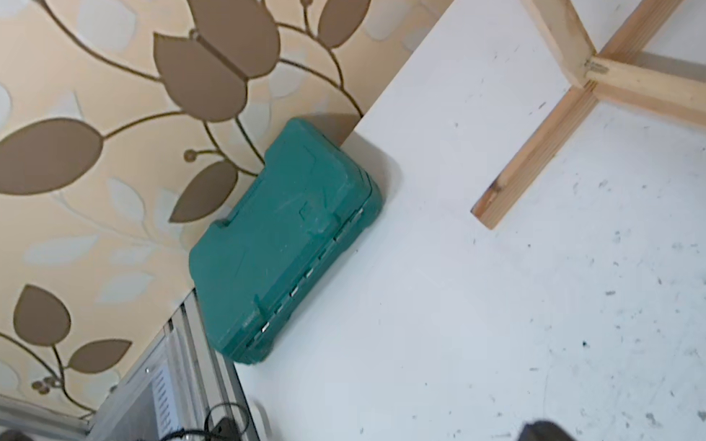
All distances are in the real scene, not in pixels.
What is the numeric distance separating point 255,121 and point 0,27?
0.981 ft

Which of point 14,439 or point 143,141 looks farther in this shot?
point 143,141

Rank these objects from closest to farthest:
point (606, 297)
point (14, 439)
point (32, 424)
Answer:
1. point (14, 439)
2. point (606, 297)
3. point (32, 424)

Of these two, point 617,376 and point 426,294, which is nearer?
point 617,376

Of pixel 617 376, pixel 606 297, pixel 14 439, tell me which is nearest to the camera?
pixel 14 439

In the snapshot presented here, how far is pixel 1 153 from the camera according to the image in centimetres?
47.9

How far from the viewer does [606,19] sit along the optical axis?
1.488 feet

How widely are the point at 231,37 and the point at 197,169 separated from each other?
0.16m

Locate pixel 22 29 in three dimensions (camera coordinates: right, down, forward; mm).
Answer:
(-338, -183, 432)

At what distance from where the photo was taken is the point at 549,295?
1.263 feet

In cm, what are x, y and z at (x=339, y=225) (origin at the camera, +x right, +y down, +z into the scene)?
(-1.8, 0.3, 49.8)

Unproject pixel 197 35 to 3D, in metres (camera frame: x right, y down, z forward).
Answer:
(-0.179, -0.198, 0.519)

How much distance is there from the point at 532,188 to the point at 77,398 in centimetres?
67.6

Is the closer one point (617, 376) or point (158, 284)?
point (617, 376)

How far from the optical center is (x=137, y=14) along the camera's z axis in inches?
18.81

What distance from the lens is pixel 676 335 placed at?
13.03 inches

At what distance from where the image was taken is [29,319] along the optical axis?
59.2 centimetres

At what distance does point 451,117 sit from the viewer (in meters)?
0.52

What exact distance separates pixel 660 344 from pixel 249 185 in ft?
1.52

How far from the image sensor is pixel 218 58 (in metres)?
0.54

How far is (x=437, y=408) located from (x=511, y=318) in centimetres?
8.6

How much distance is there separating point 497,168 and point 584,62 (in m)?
0.10

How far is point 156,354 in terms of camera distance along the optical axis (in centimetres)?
67.7
